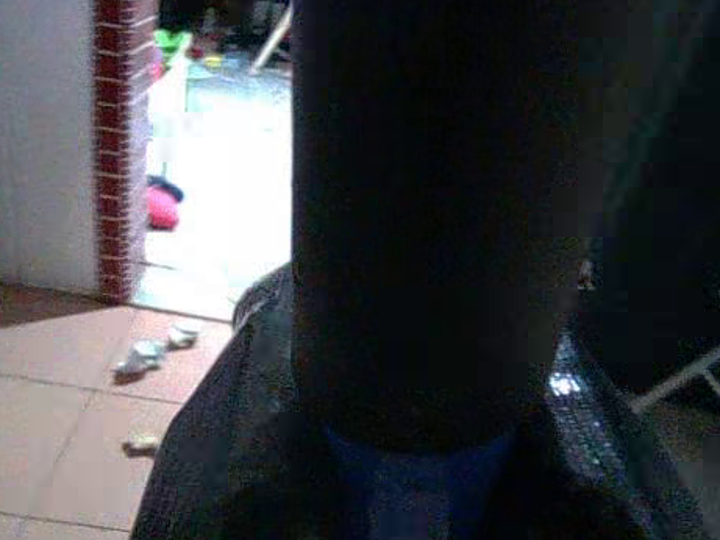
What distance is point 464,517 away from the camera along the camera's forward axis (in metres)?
0.067

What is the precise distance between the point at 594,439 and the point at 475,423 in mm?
12

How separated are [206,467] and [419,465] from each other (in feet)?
0.065

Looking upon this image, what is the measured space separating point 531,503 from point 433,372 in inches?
0.71

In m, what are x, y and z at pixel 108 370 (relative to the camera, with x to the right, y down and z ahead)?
(-0.486, 0.193, 1.212)

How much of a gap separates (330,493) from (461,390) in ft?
0.059

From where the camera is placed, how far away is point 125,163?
3.984ft

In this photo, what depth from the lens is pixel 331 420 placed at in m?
0.062

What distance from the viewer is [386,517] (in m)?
0.065

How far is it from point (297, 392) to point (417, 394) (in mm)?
14

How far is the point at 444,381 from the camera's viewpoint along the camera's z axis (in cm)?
5.6

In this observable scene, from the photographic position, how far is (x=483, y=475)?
0.209ft

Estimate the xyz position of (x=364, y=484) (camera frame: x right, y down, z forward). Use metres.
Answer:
(0.000, 0.021, 0.063)

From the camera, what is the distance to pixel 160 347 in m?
1.258

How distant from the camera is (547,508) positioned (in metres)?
0.060

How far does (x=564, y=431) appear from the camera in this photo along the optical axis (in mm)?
62

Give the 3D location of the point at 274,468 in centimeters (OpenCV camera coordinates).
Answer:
(-0.8, 1.8, 5.8)
